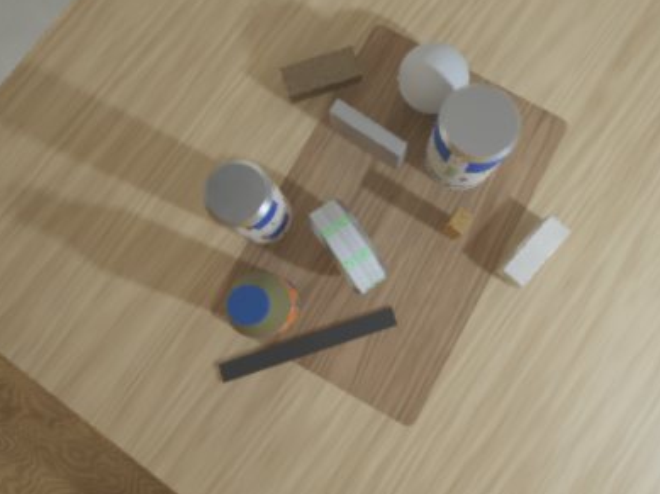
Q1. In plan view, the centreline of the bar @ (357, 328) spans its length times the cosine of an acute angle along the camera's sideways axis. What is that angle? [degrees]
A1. 18°

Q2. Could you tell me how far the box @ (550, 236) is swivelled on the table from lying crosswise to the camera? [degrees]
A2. 47°

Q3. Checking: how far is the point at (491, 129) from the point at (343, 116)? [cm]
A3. 13.7 cm

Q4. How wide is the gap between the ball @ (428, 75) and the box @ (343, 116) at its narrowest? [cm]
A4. 4.0 cm

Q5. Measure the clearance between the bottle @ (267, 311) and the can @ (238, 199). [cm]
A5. 3.1 cm

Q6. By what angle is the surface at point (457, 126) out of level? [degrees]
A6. 0°

